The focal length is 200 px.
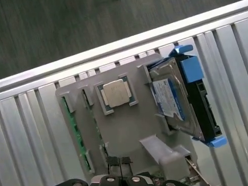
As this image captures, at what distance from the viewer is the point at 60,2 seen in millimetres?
1198

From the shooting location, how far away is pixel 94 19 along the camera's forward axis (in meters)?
1.218

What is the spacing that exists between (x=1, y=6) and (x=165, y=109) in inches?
51.04

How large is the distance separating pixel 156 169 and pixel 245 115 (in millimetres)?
203

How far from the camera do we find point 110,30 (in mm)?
1226

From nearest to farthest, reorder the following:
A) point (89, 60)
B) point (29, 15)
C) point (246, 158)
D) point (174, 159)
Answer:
point (174, 159) → point (89, 60) → point (246, 158) → point (29, 15)

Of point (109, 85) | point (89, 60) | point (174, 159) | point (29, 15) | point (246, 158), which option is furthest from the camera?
point (29, 15)

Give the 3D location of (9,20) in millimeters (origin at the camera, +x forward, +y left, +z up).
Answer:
(1158, 704, 446)

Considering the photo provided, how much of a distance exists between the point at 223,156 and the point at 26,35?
1196mm

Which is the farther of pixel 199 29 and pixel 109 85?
pixel 199 29

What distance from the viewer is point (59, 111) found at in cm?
36.3

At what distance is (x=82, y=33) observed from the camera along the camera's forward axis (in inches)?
47.46

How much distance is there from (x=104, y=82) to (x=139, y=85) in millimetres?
66

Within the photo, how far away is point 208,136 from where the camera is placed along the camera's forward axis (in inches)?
9.10

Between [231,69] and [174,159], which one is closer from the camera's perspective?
[174,159]

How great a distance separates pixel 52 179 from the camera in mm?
361

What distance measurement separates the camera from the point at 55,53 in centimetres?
118.2

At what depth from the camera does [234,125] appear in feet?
1.314

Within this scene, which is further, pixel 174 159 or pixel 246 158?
pixel 246 158

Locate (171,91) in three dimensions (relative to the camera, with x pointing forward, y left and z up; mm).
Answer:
(272, -63, 1)

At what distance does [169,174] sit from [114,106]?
0.505 ft

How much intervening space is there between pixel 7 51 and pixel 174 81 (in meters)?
1.207

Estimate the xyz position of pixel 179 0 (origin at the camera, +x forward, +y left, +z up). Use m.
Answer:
(1.289, -0.355, 0.596)
